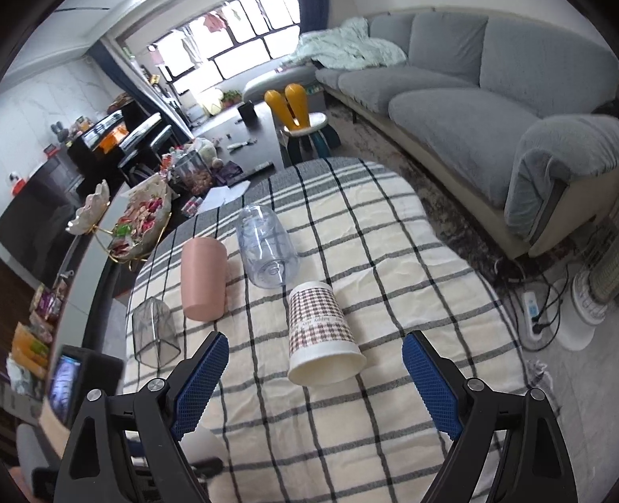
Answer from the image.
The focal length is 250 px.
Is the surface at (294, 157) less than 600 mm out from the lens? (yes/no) No.
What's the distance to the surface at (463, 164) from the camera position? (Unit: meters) 0.581
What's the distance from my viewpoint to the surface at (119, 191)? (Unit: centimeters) 165.5
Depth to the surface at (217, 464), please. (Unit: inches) 5.7
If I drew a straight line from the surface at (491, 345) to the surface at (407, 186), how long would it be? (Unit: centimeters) 26.9
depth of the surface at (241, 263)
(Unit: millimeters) 376
